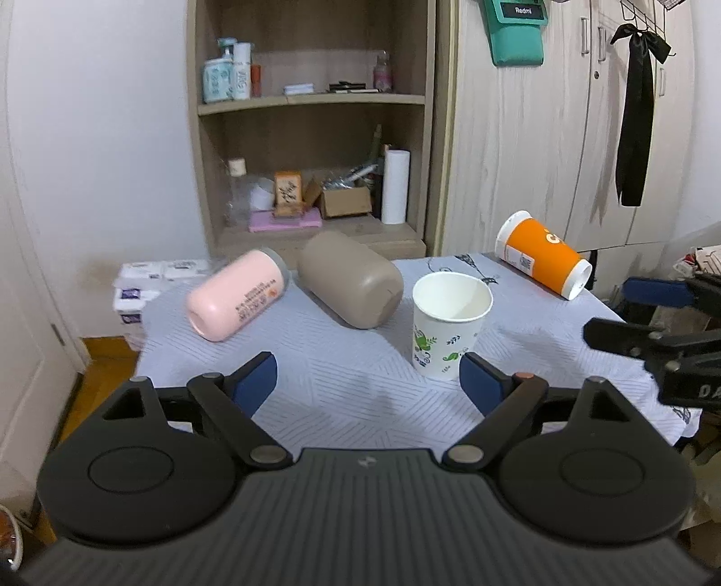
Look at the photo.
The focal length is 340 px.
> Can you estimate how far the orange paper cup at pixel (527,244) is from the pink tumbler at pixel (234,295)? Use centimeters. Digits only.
37.4
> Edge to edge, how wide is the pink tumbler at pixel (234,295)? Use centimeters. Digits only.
5.8
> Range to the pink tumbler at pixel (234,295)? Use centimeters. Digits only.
31.1
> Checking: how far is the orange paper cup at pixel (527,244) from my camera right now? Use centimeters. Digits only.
42.6
